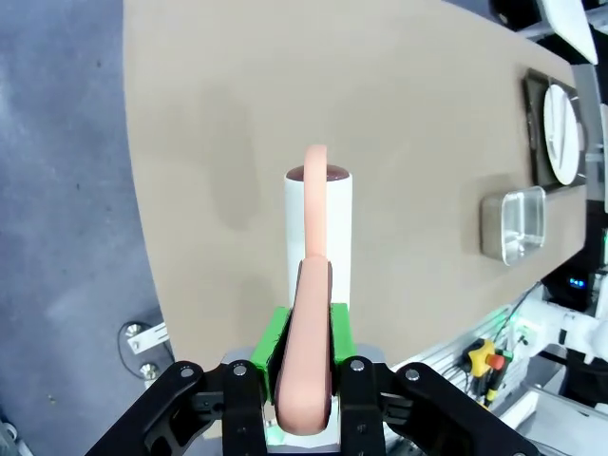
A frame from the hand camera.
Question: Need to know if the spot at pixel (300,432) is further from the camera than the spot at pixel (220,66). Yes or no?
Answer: no

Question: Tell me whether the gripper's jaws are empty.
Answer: No, the gripper is holding an object with a pink handle.

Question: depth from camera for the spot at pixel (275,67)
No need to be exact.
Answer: Somewhere near 37 cm.

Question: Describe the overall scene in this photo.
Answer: A gripper with black arms and green pads holds a pink-handled object with a white roll over a tan tabletop. A shiny metal container and a dark tray with a white item on it sit toward the right side of the table. A grey floor shows on the left, and cables and equipment are visible at the lower right.

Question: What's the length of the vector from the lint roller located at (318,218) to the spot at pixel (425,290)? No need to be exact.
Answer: Estimated: 39 cm.

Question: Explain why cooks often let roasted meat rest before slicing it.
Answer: Resting helps the meat hold on to more of its juices when it is cut.

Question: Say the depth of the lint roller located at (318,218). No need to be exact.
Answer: Roughly 18 cm.

